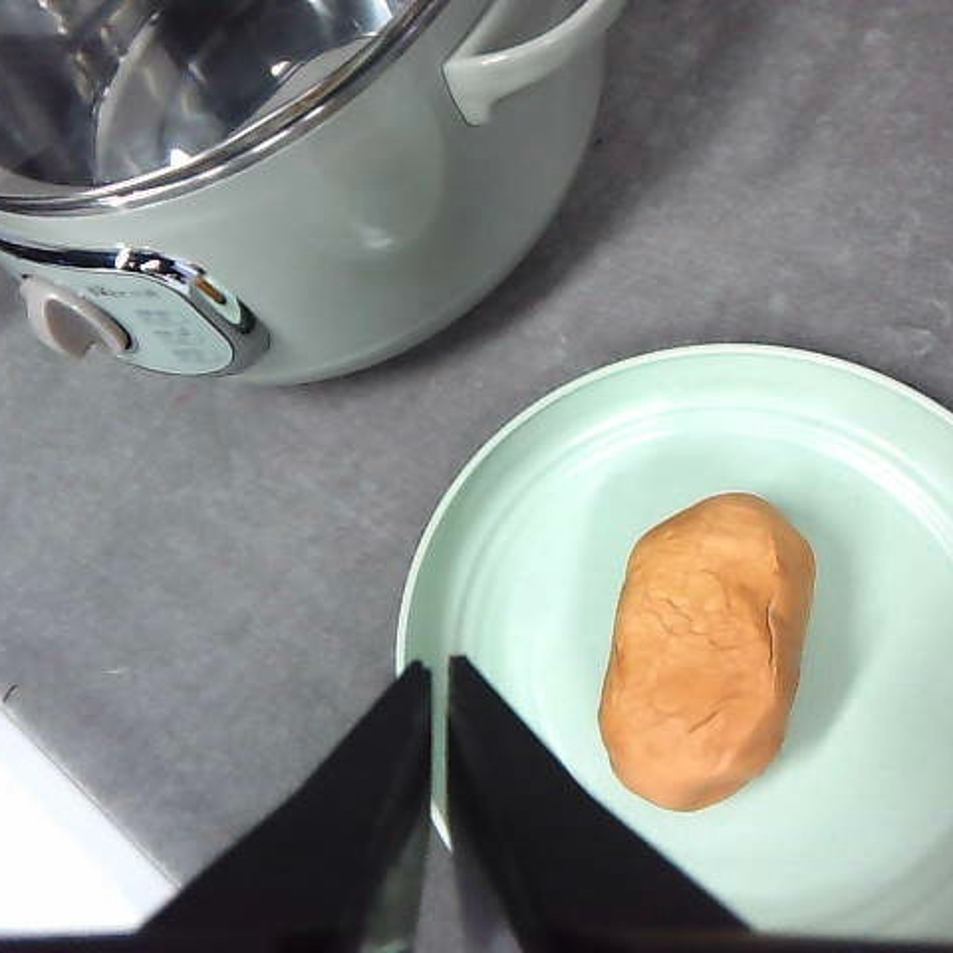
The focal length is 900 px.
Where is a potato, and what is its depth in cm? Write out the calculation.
Pixel: (711, 648)
Endpoints: (680, 811), (732, 492)
Span in the image = √((732 - 680)² + (811 - 492)²) = 323 px
Real span ≈ 9.0 cm
Depth = focal length · real span / span in the image = 900 · 9.0 / 323 = 25.1 cm
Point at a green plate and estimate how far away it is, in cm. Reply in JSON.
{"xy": [896, 457], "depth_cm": 28.5}
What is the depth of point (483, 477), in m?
0.32
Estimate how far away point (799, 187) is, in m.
0.34
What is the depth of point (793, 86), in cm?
35.6
